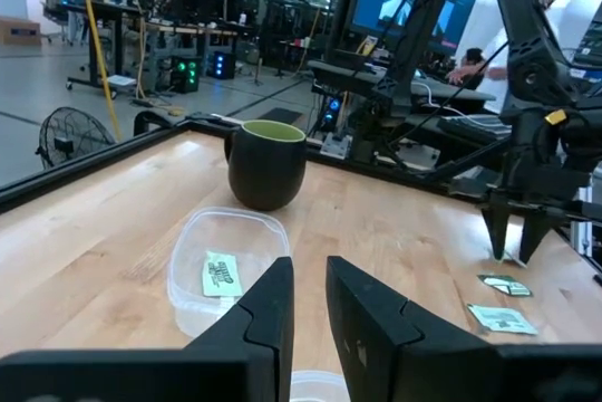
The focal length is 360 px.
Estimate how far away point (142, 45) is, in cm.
369.3
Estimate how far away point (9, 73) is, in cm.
383.6
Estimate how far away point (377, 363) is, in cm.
6.7
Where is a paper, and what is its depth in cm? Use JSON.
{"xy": [220, 274], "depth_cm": 35.2}
